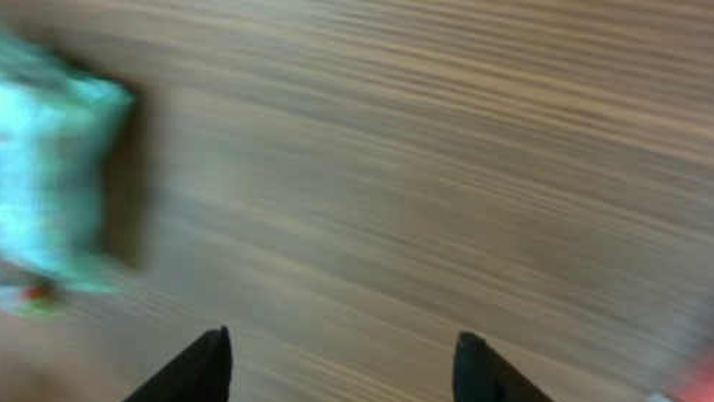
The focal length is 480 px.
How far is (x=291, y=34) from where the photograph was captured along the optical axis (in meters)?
0.161

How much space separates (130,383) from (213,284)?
124 millimetres

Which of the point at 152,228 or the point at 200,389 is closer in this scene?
the point at 200,389

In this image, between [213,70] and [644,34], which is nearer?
[644,34]

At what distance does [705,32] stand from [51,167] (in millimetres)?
222

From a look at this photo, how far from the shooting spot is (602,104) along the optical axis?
136mm

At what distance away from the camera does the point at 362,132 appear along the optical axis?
0.166m

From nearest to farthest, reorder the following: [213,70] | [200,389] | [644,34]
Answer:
[200,389], [644,34], [213,70]

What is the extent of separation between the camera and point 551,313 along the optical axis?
0.170 m

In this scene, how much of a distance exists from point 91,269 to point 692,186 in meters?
0.255

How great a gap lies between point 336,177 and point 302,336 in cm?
8.4

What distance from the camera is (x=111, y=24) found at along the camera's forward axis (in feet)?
0.612

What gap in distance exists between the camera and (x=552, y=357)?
177 mm

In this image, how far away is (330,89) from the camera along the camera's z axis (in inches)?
6.46

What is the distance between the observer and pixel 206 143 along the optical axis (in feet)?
0.637

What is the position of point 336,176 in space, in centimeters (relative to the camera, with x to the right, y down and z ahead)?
(-0.8, -0.9, 17.8)

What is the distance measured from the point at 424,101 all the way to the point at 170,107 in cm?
10.7

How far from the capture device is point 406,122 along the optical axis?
15.9 centimetres

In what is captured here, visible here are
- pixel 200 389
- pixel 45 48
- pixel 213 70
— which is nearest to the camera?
pixel 200 389

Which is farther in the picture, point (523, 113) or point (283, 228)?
point (283, 228)

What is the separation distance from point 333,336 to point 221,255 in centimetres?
6.3

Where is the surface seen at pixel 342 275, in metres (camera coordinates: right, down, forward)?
(-0.006, 0.030, 0.197)

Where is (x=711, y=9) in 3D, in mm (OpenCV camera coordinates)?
(89, -48, 118)
